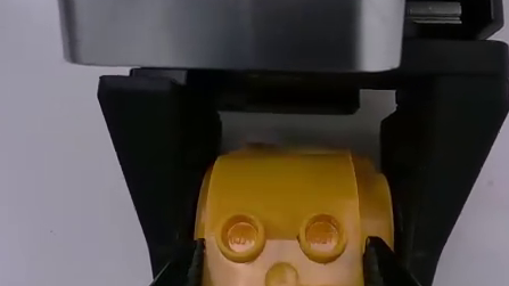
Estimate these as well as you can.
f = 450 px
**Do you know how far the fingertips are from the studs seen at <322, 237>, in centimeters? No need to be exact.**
approx. 1 centimeter

